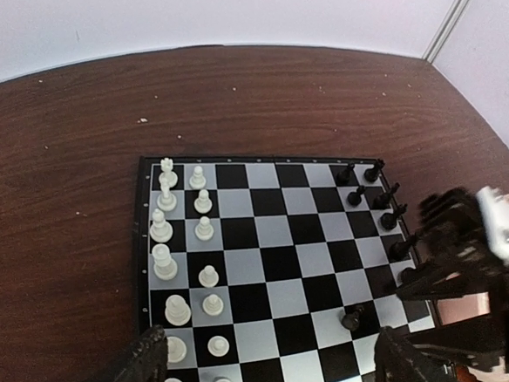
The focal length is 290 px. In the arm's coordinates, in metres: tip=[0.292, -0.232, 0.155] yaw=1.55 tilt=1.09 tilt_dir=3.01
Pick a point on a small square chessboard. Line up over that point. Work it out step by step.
Small square chessboard: pixel (297, 255)
Where the gripper would land: (235, 365)
Error right in the image: about 0.050 m
Error up in the image: about 0.098 m
Image right, in the arm's axes = (cos(yaw), sin(yaw)) = (cos(1.55), sin(1.55)) = (0.021, 1.000)
Image up, in the arm's axes = (-sin(yaw), cos(yaw)) = (-1.000, 0.021)
Move = error right * image right + error up * image up = 0.050 * (0.021, 1.000) + 0.098 * (-1.000, 0.021) = (-0.097, 0.052) m
Target = tip + move = (0.292, -0.232) + (-0.097, 0.052) = (0.195, -0.180) m
Length of the move = sqrt((-0.097)^2 + 0.052^2) = 0.110 m
Lined up before the move (within 0.02 m)? 0.110 >= 0.02, so no
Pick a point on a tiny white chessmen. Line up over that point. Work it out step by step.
Tiny white chessmen: pixel (166, 267)
Where the gripper would land: (235, 365)
Error right in the image: about -0.059 m
Error up in the image: about 0.068 m
Image right, in the arm's axes = (cos(yaw), sin(yaw)) = (cos(1.55), sin(1.55)) = (0.021, 1.000)
Image up, in the arm's axes = (-sin(yaw), cos(yaw)) = (-1.000, 0.021)
Move = error right * image right + error up * image up = -0.059 * (0.021, 1.000) + 0.068 * (-1.000, 0.021) = (-0.069, -0.058) m
Target = tip + move = (0.292, -0.232) + (-0.069, -0.058) = (0.223, -0.290) m
Length of the move = sqrt((-0.069)^2 + (-0.058)^2) = 0.090 m
Lined up before the move (within 0.02 m)? 0.090 >= 0.02, so no
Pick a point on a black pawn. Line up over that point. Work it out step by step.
Black pawn: pixel (372, 173)
Where the gripper would land: (235, 365)
Error right in the image: about 0.143 m
Error up in the image: about 0.205 m
Image right, in the arm's axes = (cos(yaw), sin(yaw)) = (cos(1.55), sin(1.55)) = (0.021, 1.000)
Image up, in the arm's axes = (-sin(yaw), cos(yaw)) = (-1.000, 0.021)
Move = error right * image right + error up * image up = 0.143 * (0.021, 1.000) + 0.205 * (-1.000, 0.021) = (-0.202, 0.147) m
Target = tip + move = (0.292, -0.232) + (-0.202, 0.147) = (0.090, -0.085) m
Length of the move = sqrt((-0.202)^2 + 0.147^2) = 0.250 m
Lined up before the move (within 0.02 m)? 0.250 >= 0.02, so no
